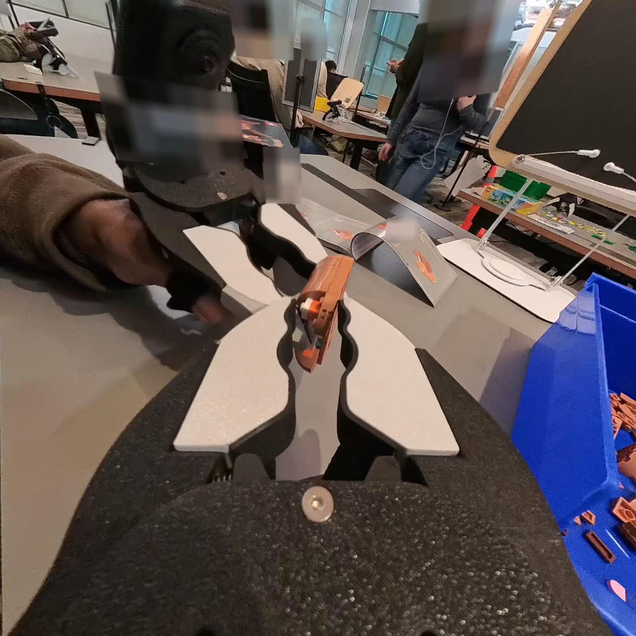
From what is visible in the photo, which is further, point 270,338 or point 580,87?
point 580,87

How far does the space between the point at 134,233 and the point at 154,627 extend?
0.665 feet

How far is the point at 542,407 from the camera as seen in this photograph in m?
0.207

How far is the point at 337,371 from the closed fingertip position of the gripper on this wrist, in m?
0.118

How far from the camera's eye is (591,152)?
1.280 feet

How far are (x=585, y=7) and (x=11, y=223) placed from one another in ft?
2.471

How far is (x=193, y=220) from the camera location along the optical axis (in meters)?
0.153

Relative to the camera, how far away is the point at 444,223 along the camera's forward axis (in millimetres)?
632

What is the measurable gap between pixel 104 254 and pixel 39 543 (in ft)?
0.578

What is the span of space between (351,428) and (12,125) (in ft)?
5.980

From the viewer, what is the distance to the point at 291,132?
186.5cm

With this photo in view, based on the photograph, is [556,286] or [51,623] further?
[556,286]

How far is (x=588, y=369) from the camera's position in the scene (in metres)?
0.174

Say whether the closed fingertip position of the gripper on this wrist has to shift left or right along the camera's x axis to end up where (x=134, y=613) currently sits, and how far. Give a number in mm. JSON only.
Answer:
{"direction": "left", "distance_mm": 26}

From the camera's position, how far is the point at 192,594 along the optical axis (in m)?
0.040

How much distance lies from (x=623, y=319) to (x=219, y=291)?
0.399 m

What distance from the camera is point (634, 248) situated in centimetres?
139.0

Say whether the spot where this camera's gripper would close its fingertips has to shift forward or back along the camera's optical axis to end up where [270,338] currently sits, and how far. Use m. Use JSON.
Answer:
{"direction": "back", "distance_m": 0.047}

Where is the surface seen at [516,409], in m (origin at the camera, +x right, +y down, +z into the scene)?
(0.193, 0.089, 0.259)

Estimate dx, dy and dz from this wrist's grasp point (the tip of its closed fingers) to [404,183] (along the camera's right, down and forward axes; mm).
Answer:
(594, -916, 1683)

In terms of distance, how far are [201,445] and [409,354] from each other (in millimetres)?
68

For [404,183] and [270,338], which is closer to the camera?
[270,338]

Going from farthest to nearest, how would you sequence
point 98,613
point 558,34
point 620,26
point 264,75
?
point 264,75
point 558,34
point 620,26
point 98,613

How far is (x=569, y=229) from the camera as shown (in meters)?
1.407

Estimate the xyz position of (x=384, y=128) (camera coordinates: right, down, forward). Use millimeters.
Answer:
(1048, -2976, 4188)

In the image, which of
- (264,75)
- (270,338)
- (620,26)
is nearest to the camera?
(270,338)

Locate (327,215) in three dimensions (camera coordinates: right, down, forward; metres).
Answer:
(0.017, -0.189, 0.494)
